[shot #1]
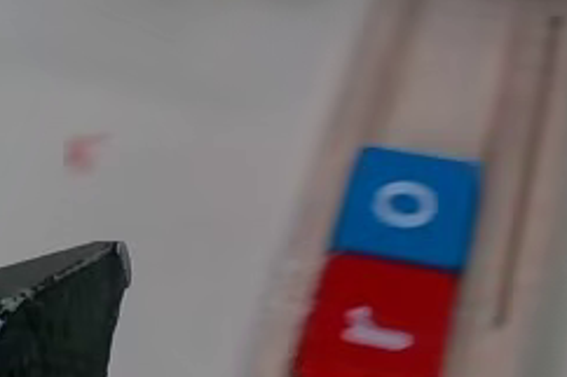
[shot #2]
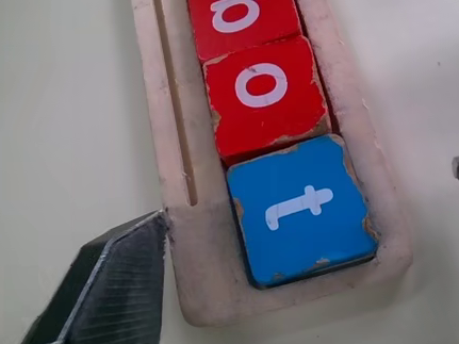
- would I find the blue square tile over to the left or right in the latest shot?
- right
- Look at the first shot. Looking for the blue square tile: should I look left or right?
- right
